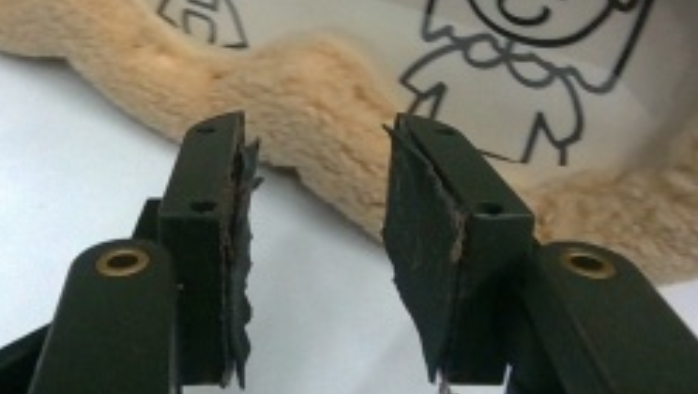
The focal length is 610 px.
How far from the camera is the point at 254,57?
0.170 m

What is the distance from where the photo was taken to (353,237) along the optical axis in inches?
7.14

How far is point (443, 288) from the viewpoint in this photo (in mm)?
87

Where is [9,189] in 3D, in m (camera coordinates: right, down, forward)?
(-0.105, -0.002, 0.177)

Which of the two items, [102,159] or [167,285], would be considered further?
[102,159]

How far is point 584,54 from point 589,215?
0.038 meters

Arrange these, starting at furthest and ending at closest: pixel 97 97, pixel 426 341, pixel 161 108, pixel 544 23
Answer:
pixel 97 97 > pixel 161 108 > pixel 544 23 > pixel 426 341

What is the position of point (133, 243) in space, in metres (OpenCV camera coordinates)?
(-0.027, 0.006, 0.074)

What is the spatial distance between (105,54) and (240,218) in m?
0.115

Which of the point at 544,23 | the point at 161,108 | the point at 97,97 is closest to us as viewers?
the point at 544,23

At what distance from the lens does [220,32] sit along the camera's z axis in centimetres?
17.6

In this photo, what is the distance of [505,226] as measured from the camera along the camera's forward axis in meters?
0.080

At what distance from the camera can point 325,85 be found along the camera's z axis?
6.22 inches

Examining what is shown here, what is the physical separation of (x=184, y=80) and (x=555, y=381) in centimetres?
13.7

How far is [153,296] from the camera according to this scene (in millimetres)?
65

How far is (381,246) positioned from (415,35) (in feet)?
0.200

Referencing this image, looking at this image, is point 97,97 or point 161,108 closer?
point 161,108

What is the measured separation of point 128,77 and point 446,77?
0.094m

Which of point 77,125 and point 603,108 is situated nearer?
point 603,108

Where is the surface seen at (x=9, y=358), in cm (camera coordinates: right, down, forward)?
(-3.7, 1.8, 6.4)

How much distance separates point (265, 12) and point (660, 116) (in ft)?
0.328

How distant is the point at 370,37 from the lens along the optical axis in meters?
0.160

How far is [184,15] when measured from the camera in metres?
0.178
